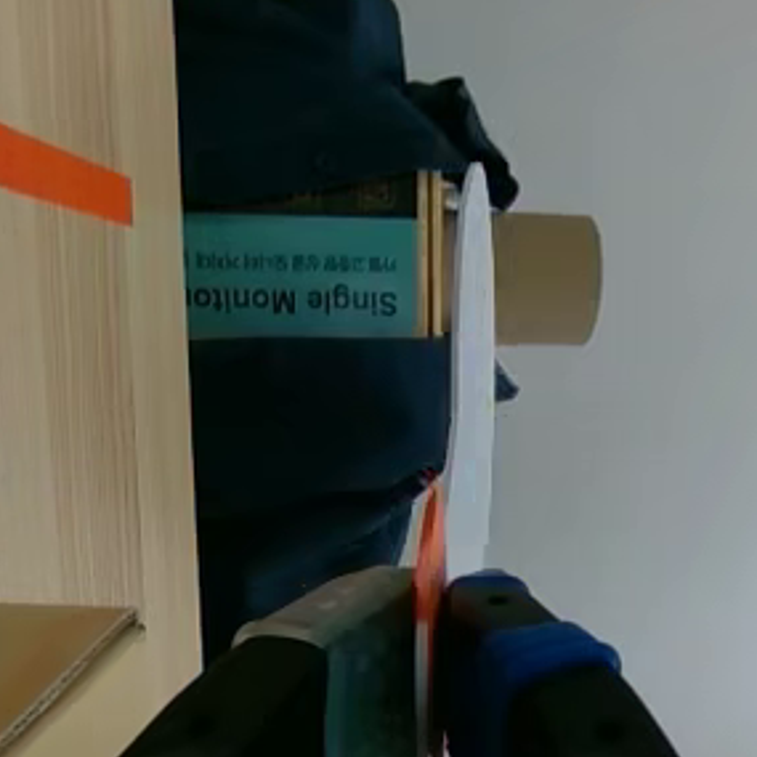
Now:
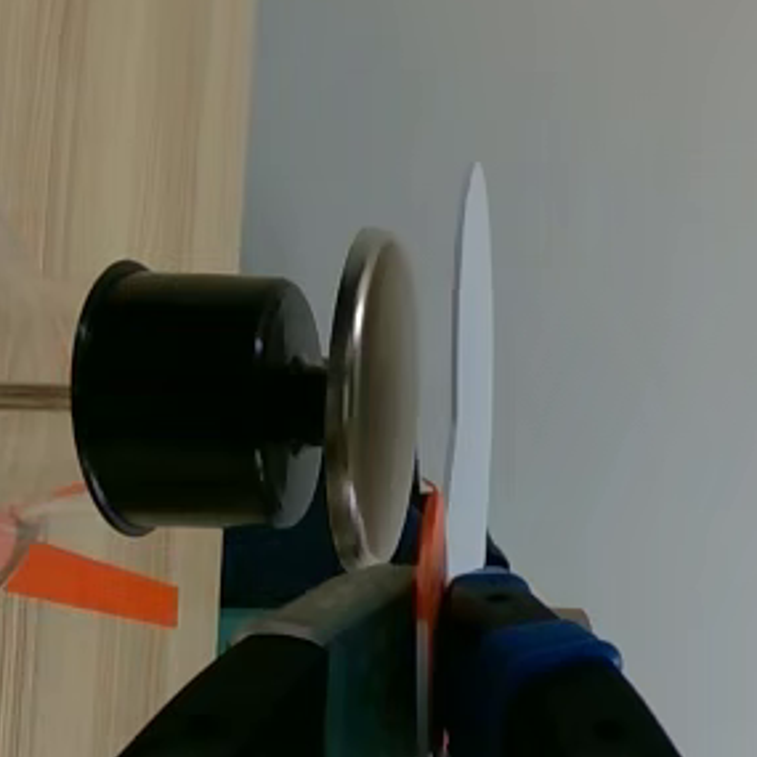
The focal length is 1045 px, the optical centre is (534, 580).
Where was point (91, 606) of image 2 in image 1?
[22, 190]
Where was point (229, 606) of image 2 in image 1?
[195, 212]
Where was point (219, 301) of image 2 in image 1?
moved
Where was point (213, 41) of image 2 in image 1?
out of view
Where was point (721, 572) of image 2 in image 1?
[745, 186]
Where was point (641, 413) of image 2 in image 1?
out of view
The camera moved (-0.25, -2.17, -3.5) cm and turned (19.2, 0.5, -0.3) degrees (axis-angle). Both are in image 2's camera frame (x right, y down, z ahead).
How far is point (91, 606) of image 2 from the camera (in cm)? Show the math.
Match in image 1: (22, 190)
Lens distortion: too large to triangulate
Depth: about 40.1 cm
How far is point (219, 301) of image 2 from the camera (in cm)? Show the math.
Match in image 1: it moved, so can't triangulate
Depth: about 13.9 cm
